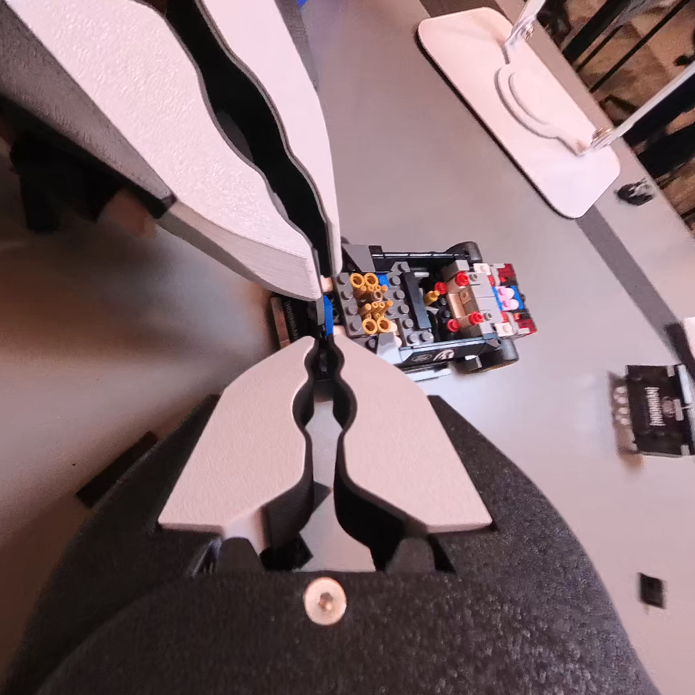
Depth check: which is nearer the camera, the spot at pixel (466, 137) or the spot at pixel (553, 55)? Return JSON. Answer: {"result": "spot at pixel (466, 137)"}
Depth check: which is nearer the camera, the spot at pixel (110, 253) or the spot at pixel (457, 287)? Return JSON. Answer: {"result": "spot at pixel (110, 253)"}
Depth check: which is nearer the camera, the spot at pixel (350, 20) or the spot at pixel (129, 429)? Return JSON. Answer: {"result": "spot at pixel (129, 429)"}
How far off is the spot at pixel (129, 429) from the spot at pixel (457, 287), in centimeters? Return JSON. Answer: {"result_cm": 18.4}
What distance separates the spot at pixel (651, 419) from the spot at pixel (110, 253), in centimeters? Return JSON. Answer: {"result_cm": 34.5}
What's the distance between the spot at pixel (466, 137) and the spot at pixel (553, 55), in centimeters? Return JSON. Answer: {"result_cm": 24.8}
